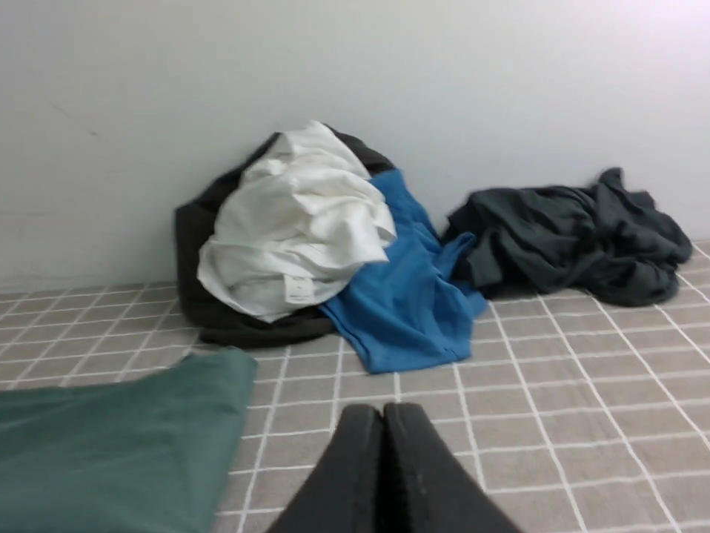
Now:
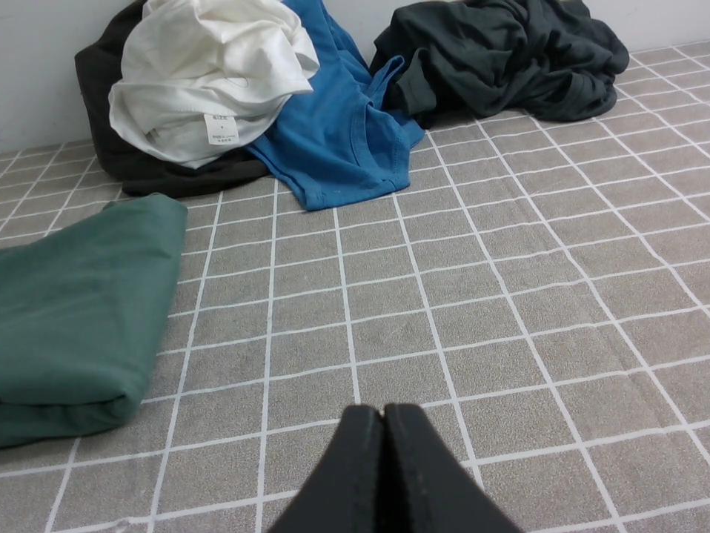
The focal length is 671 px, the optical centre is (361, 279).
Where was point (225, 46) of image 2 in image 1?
[313, 217]
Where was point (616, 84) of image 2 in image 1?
[679, 273]
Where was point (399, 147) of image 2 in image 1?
[464, 318]
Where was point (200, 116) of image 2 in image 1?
[280, 276]
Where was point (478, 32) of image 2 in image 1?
[547, 219]
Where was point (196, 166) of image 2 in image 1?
[270, 320]
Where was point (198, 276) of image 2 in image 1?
[260, 433]
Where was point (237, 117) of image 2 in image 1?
[314, 279]
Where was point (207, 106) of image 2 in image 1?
[288, 268]
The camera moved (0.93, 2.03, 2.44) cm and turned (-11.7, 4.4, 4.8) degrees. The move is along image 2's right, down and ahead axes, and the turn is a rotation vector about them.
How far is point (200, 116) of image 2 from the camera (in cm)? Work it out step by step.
In image 1: (280, 276)
Lens distortion: small
Corrected for the turn = (280, 276) rotated by (11.7, -4.4, -4.8) degrees = (219, 145)
Disparity in y = 145 − 116 = 29 px
Pixels from centre = 145 − 279 = -134 px
Depth = (focal length × move down − pixels from centre × move ahead) / disparity = (671 × 2.03 − (-134) × 2.44) / 29 = (1362.13 − (-326.96)) / 29 = 1689.09 / 29 = 58.2 cm
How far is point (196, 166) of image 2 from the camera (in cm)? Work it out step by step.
In image 1: (270, 320)
Lens distortion: small
Corrected for the turn = (270, 320) rotated by (11.7, -4.4, -4.8) degrees = (214, 192)
Disparity in y = 192 − 166 = 26 px
Pixels from centre = 192 − 279 = -87 px
Depth = (focal length × move down − pixels from centre × move ahead) / disparity = (671 × 2.03 − (-87) × 2.44) / 26 = (1362.13 − (-212.28)) / 26 = 1574.41 / 26 = 60.6 cm
